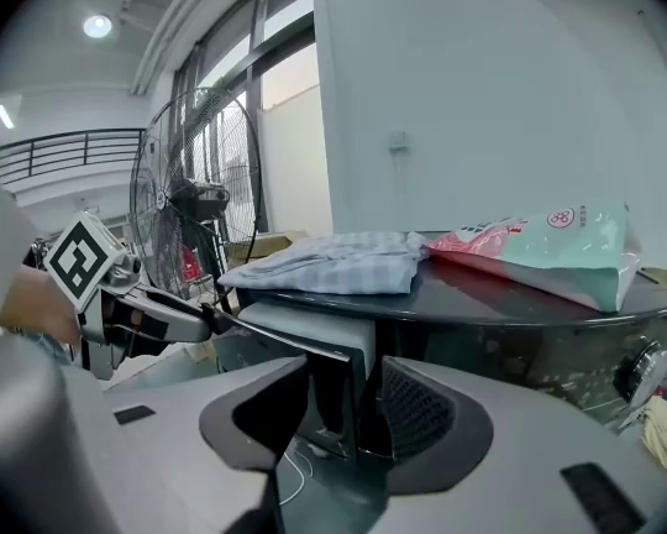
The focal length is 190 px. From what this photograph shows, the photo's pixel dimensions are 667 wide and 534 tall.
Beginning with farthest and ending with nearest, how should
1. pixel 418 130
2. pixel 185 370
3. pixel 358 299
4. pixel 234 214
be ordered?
pixel 234 214 → pixel 185 370 → pixel 418 130 → pixel 358 299

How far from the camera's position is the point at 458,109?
0.55 m

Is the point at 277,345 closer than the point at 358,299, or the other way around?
the point at 277,345

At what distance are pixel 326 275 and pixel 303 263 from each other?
0.100 ft

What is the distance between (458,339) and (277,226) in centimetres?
180.4

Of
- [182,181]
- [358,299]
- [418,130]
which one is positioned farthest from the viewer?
[418,130]

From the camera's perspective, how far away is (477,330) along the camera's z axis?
100mm

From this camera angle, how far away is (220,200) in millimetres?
617

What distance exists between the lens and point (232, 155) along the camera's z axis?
5.820 feet

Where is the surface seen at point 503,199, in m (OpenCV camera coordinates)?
(0.695, -0.282, 0.575)

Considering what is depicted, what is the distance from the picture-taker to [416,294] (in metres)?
0.15

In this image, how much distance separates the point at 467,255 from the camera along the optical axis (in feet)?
0.57

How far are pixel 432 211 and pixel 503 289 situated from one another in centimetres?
73.7

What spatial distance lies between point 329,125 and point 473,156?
719 millimetres

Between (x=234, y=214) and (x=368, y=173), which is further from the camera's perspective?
(x=234, y=214)

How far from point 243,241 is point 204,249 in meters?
0.66

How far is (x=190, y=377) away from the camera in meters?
1.08

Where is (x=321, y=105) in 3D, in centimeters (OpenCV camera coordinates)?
(-7.5, -87.6, 83.4)

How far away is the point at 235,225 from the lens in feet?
6.72

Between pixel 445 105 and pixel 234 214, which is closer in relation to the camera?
pixel 445 105

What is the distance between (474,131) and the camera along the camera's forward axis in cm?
55.2

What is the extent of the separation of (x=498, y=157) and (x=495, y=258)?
0.79 m

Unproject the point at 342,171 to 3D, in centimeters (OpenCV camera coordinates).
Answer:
(4.3, -49.1, 89.6)
